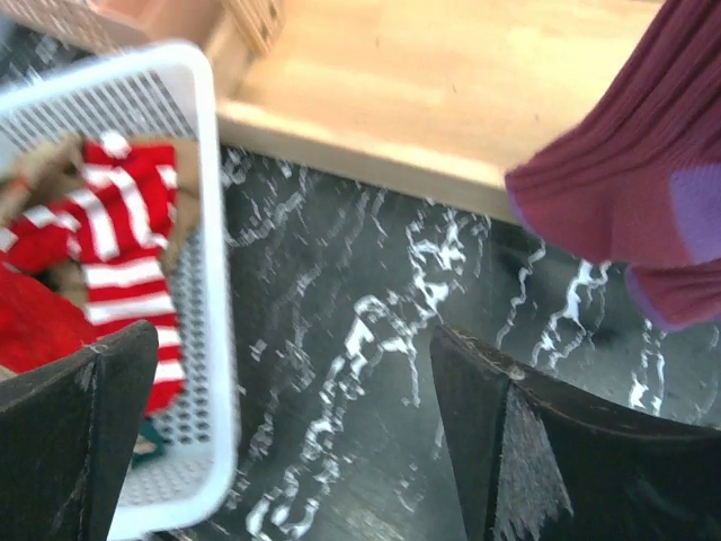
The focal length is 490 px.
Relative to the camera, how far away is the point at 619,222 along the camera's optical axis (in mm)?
251

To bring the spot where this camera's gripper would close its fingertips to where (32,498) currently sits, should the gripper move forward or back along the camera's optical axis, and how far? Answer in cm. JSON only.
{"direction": "back", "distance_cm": 7.1}

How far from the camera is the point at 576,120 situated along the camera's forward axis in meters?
0.41

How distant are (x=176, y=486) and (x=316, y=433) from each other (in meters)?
0.11

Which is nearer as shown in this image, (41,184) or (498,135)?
(41,184)

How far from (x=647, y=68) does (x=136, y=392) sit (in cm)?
19.0

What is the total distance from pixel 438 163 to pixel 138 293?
0.26 meters

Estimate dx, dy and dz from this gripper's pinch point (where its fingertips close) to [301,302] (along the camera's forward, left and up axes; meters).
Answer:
(0.260, 0.029, -0.008)

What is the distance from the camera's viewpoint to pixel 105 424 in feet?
0.34

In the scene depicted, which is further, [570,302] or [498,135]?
[498,135]

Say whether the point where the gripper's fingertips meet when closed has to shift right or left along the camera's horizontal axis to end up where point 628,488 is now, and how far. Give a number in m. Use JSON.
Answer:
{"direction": "right", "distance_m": 0.053}

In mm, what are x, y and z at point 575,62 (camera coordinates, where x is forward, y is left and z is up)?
(428, -179, 175)

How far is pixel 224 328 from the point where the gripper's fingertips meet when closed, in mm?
164

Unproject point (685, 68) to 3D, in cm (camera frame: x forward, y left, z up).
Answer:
(15.6, -9.8, 6.1)

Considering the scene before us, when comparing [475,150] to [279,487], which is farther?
[475,150]

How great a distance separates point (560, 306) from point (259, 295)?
238mm

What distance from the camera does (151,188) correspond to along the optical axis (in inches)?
15.59

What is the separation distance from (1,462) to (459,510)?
1.094 ft

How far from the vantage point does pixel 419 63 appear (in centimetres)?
45.1

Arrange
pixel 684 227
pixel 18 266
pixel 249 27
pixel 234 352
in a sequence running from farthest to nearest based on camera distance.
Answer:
pixel 249 27 → pixel 234 352 → pixel 18 266 → pixel 684 227

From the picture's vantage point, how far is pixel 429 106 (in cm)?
43.7

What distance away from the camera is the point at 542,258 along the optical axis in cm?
38.9

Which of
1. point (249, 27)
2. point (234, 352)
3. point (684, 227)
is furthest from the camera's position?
point (249, 27)

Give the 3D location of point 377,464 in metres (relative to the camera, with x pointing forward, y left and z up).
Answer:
(0.362, -0.012, -0.144)

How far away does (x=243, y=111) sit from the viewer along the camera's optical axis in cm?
40.6

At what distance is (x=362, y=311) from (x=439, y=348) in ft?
0.85

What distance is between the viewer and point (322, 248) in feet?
1.37
